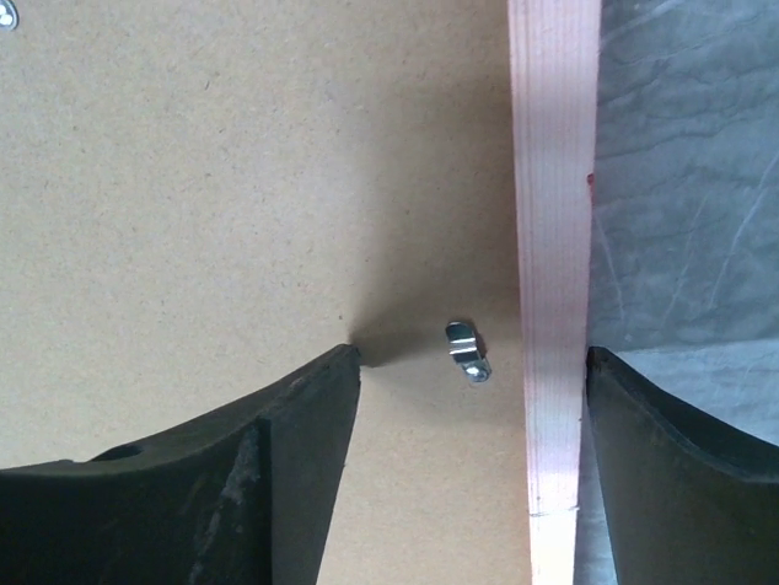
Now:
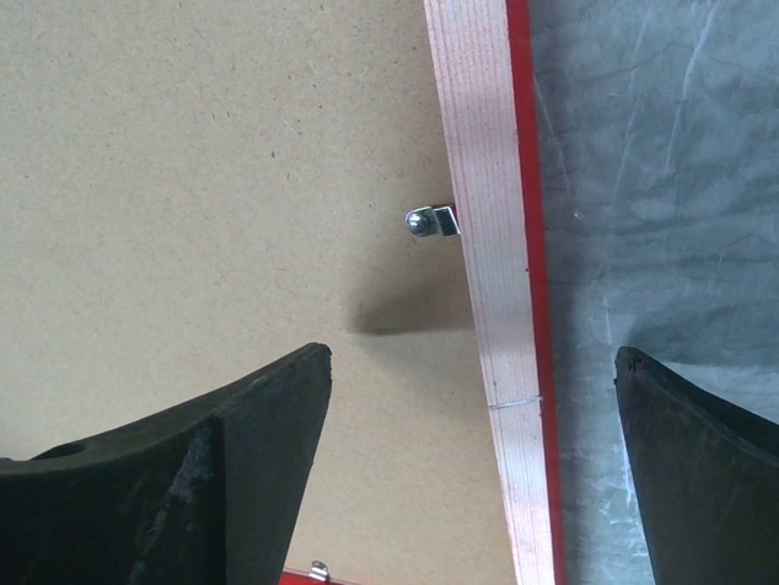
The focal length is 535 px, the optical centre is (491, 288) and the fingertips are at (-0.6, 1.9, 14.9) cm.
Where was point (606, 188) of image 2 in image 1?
[656, 318]
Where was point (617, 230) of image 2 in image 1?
[662, 349]
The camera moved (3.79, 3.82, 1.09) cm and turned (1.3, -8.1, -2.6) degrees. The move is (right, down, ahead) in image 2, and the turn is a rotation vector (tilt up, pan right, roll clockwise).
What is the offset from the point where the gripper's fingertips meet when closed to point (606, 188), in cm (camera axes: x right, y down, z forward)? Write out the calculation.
Match in image 1: (656, 318)
Lens distortion: small
Corrected for the turn = (656, 318) rotated by (-1.3, 8.1, 2.6) degrees = (742, 342)
Disparity in y = 342 - 188 = 154 px
Pixels from centre = 342 - 288 = 54 px
Depth = (focal length * move down - pixels from centre * move ahead) / disparity = (535 * 3.82 - 54 * 1.09) / 154 = (2043.7 - 58.86) / 154 = 1984.84 / 154 = 12.9 cm
Right of the camera = (x - centre x) * depth / focal length = (606 - 491) * 12.9 / 535 = 2.8 cm
Down from the camera = (y - centre y) * depth / focal length = (188 - 288) * 12.9 / 535 = -2.4 cm
Offset = (right, down, depth) - fingertips = (2.8, -2.4, 12.9) - (-0.6, 1.9, 14.9) = (3.4, -4.3, -2.0) cm
Is that point where the fingertips would close? no
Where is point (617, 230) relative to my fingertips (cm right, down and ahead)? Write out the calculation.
Match in image 1: (662, 349)
Lens distortion: small
Corrected for the turn = (662, 349) rotated by (-1.3, 8.1, 2.6) degrees = (747, 375)
Disparity in y = 375 - 230 = 145 px
Pixels from centre = 375 - 288 = 87 px
Depth = (focal length * move down - pixels from centre * move ahead) / disparity = (535 * 3.82 - 87 * 1.09) / 145 = (2043.7 - 94.83) / 145 = 1948.87 / 145 = 13.4 cm
Right of the camera = (x - centre x) * depth / focal length = (617 - 491) * 13.4 / 535 = 3.2 cm
Down from the camera = (y - centre y) * depth / focal length = (230 - 288) * 13.4 / 535 = -1.5 cm
Offset = (right, down, depth) - fingertips = (3.2, -1.5, 13.4) - (-0.6, 1.9, 14.9) = (3.8, -3.4, -1.5) cm
Is that point where the fingertips would close? no
